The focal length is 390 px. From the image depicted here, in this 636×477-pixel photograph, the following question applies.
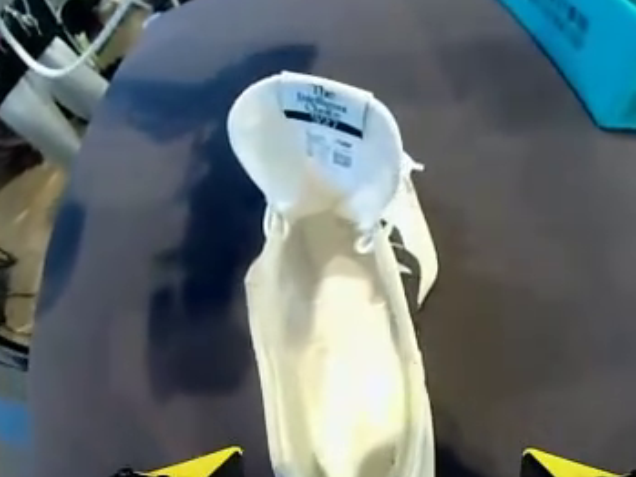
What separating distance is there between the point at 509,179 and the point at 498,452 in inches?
8.66

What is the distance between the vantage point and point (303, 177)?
0.607 feet

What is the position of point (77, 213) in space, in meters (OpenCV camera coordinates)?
(-0.297, -0.045, 0.408)

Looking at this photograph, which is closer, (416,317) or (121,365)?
(416,317)

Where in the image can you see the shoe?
[332,324]

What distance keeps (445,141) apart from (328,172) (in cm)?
19.2

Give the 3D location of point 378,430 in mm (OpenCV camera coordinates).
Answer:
(30, 102, 184)

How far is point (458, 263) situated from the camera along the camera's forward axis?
0.268m

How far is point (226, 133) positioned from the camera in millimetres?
400

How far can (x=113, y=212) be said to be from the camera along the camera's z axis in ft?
1.266

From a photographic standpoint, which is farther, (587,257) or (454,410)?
(587,257)

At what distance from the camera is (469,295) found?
254mm

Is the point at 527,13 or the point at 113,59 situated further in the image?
the point at 113,59

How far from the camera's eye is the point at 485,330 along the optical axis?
0.239 m

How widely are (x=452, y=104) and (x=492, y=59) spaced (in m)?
0.109

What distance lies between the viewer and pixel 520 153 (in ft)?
1.009

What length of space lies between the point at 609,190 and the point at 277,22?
1.633 ft

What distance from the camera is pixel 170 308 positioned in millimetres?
306

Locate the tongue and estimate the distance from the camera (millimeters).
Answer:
(316, 133), 164 millimeters
